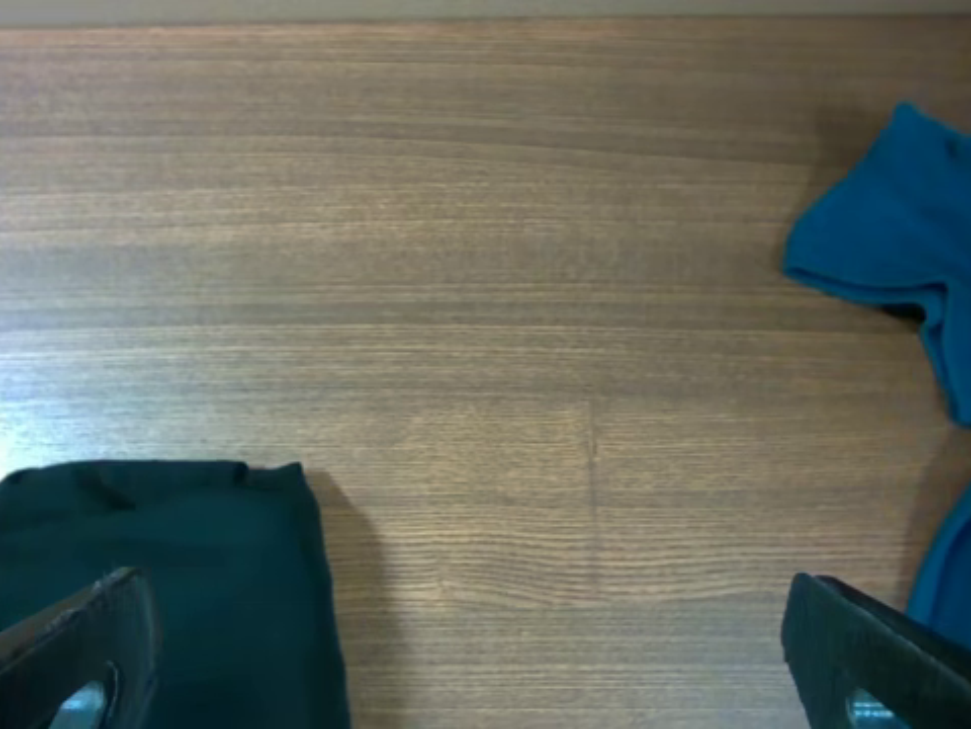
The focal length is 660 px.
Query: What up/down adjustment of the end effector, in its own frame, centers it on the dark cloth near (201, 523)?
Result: Shift 12 cm down.
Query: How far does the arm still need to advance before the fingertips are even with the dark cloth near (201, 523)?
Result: I'd say 16 cm.
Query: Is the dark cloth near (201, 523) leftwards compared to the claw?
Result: yep
